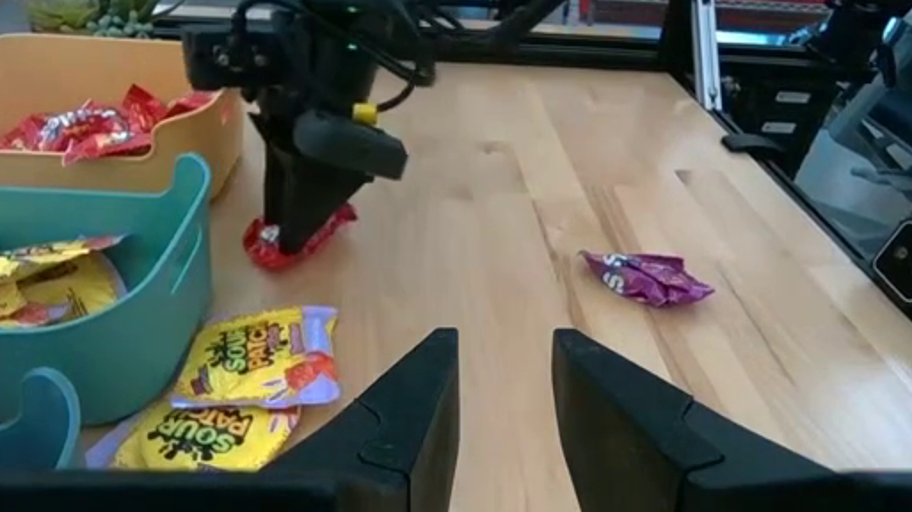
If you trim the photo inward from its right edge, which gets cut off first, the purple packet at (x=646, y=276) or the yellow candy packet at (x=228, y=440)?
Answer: the purple packet
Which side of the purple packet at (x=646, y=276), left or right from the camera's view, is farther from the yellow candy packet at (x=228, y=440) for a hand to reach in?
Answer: right
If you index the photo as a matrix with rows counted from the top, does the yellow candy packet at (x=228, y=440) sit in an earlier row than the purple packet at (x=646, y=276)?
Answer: no
